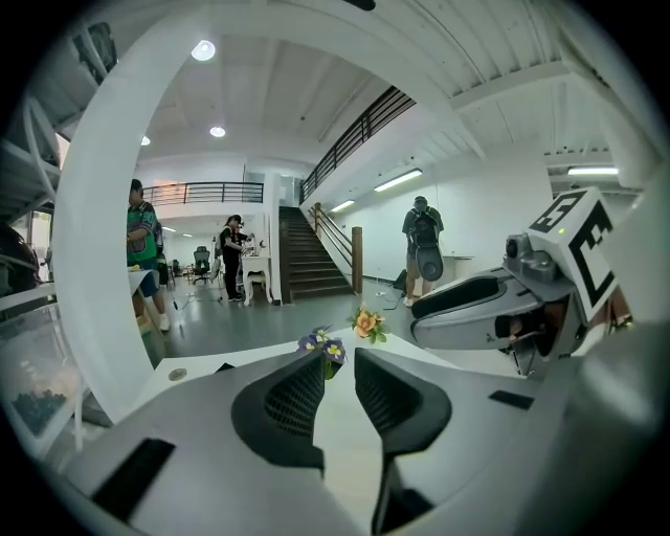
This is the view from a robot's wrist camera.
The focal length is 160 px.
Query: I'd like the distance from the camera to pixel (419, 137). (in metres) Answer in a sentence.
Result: The camera is 1.74 meters from pixel (419, 137).
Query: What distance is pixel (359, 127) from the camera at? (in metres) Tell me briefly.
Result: Close to 2.57 meters.
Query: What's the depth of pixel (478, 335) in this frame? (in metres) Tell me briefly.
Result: Somewhere near 0.09 meters.
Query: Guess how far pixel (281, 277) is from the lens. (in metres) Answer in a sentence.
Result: I'd say 2.27 meters.
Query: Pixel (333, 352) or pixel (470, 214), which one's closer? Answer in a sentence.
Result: That's pixel (333, 352).
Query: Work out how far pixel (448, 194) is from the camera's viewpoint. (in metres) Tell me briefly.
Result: Roughly 2.26 meters from the viewpoint.
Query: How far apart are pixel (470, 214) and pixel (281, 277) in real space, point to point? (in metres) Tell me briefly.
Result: Looks like 3.11 meters.
